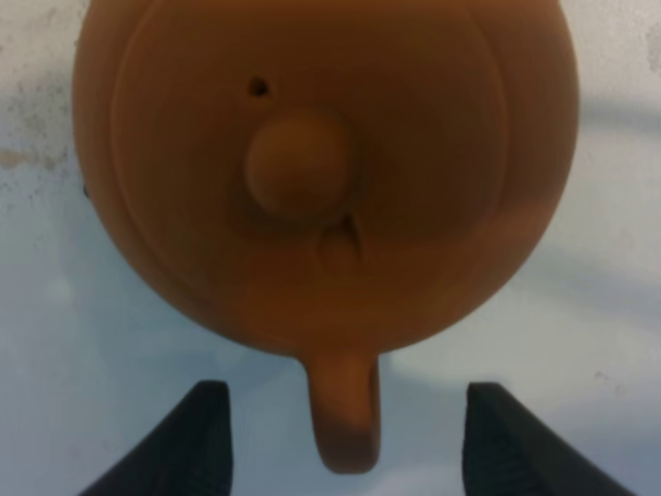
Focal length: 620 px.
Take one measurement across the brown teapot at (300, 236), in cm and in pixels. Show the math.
Physical span ≈ 7.3 cm
Edges: (112, 236), (540, 236)
Span in the image = 540 − 112 = 428 px
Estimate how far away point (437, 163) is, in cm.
9.1
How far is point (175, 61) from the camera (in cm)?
8.8
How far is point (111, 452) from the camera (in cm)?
18.7
